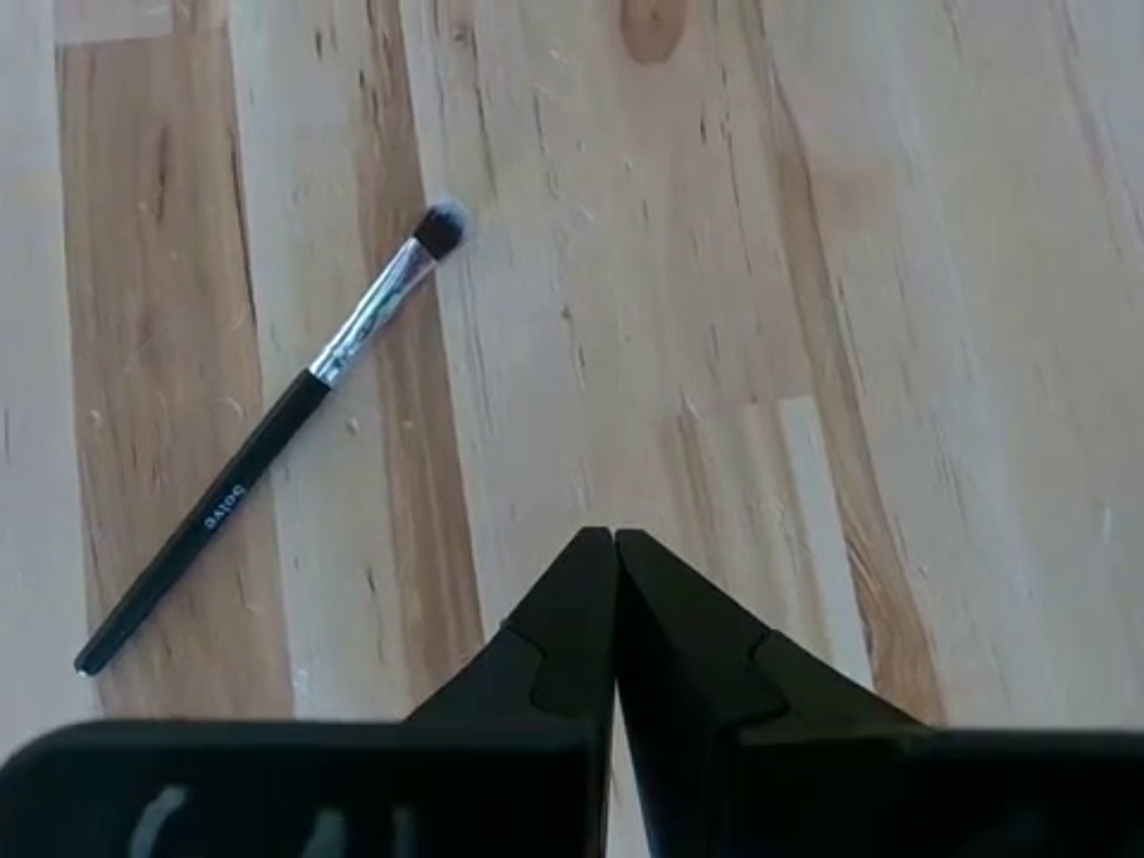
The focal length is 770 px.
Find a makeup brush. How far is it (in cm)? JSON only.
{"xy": [434, 239], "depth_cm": 19.0}
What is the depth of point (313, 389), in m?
0.18
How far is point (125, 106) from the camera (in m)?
0.19
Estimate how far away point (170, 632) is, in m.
0.17
